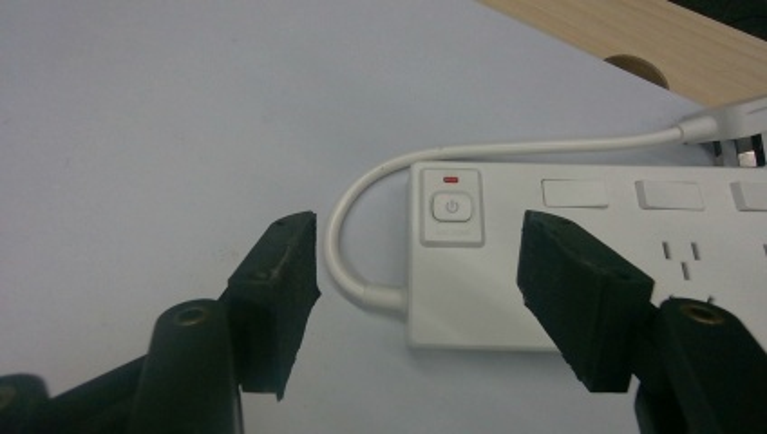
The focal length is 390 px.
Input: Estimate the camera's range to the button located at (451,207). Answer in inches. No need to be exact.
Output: Approximately 7 inches.
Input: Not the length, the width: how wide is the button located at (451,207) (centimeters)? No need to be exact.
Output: 2 centimeters wide.
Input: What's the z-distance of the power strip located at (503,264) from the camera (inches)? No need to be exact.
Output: It's about 7 inches away.
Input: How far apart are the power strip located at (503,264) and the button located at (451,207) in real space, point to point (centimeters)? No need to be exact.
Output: They're about 3 centimeters apart.
